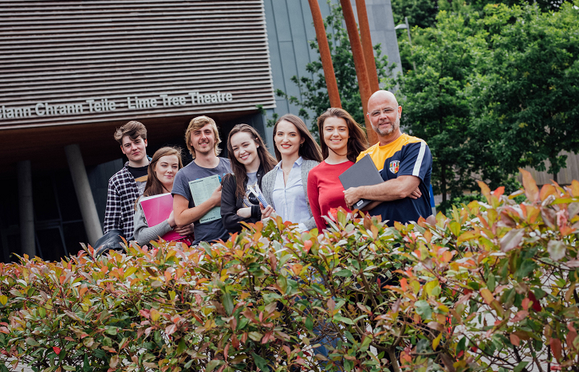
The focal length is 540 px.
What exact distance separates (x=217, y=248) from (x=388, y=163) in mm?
1648

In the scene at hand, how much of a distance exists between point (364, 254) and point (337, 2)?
1301cm

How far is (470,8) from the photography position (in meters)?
26.6

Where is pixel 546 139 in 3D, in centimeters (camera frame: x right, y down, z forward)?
(724, -130, 1534)

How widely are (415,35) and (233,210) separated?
24.7 m

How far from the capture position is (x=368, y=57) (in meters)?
6.88

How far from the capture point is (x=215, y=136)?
463 cm

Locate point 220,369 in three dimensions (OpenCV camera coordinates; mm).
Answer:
(-264, 701, 2066)

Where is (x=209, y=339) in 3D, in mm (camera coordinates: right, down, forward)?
(-331, 636, 2230)

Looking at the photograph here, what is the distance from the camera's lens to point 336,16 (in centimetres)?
1355

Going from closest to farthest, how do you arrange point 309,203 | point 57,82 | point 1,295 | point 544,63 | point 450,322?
point 450,322 < point 1,295 < point 309,203 < point 57,82 < point 544,63

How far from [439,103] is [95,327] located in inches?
534

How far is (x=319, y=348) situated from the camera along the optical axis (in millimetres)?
2854

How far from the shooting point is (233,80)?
42.3ft

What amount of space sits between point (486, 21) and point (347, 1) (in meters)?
12.7

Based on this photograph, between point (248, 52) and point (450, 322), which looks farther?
point (248, 52)

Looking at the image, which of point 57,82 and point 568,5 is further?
point 568,5

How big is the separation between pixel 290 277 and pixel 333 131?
5.91 feet

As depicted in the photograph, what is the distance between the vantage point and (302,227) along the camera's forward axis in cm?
249

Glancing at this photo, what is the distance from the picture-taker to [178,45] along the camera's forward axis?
1255 cm

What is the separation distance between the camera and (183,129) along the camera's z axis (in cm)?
1471

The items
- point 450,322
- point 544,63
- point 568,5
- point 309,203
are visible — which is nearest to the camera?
point 450,322

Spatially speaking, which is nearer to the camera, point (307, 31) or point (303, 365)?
point (303, 365)
